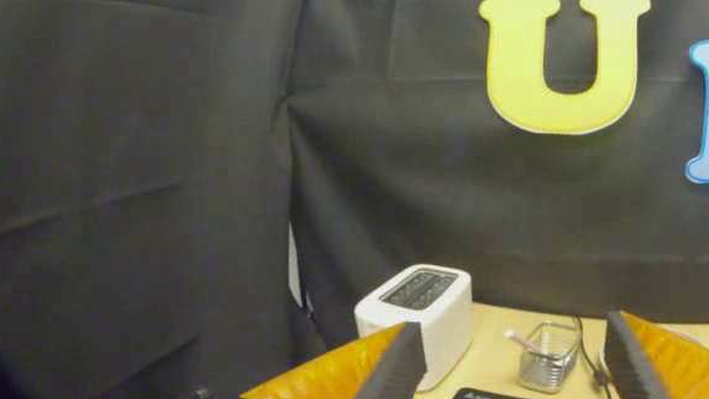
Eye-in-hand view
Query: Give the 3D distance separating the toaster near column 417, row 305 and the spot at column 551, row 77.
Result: 56.0 cm
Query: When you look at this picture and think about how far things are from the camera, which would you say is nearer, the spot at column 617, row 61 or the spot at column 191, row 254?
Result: the spot at column 617, row 61
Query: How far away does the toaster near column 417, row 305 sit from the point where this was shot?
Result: 62.4 cm
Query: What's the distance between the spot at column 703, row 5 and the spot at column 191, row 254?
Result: 124.4 cm
